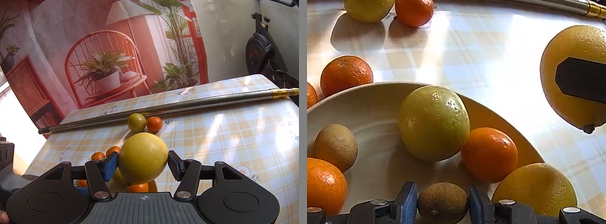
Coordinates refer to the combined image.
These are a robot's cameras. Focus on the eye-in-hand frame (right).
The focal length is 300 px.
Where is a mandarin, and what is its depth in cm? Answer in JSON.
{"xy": [414, 7], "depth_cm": 26.6}
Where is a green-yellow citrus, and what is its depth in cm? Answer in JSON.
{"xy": [433, 122], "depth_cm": 17.6}
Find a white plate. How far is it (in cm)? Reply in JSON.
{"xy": [375, 107], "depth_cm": 19.6}
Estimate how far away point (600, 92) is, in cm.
11.9
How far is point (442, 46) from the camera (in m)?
0.283
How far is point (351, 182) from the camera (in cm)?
17.4
